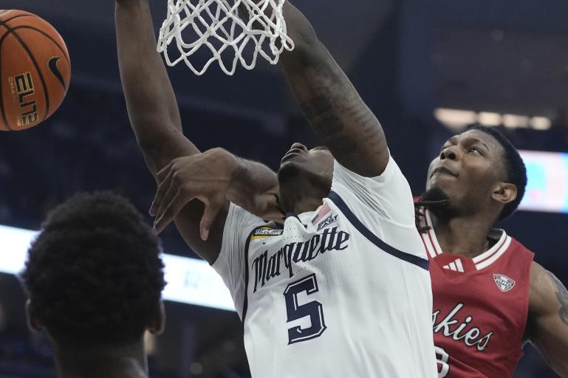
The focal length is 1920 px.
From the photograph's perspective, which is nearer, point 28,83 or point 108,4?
point 28,83

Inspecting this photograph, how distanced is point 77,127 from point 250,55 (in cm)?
509

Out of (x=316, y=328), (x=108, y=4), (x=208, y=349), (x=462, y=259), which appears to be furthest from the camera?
(x=208, y=349)

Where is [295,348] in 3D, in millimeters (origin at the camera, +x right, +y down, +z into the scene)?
(31, 441, 5305)

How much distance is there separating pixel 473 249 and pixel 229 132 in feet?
81.5

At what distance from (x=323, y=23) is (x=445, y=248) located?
22295 millimetres

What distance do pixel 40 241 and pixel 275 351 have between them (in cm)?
190

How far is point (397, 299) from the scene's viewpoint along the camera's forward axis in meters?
5.34

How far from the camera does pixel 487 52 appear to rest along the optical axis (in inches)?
1260

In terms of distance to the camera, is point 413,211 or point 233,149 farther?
point 233,149

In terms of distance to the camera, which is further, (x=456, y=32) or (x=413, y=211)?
(x=456, y=32)

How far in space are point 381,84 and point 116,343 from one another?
1034 inches

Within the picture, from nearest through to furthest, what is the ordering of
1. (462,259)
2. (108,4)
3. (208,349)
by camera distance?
(462,259)
(108,4)
(208,349)

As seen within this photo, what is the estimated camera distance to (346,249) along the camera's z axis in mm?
5449

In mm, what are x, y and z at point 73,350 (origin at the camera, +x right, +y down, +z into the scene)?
(-390, 299, 3553)

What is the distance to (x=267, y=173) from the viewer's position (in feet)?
20.4

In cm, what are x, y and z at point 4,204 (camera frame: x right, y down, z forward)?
(-378, 22, 2596)

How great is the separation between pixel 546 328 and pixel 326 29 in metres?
23.1

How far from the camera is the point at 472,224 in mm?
7126

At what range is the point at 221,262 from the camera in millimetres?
6181

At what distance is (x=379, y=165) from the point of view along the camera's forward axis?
215 inches

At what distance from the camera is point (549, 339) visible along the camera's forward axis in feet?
21.9

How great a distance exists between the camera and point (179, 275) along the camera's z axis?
25502 mm
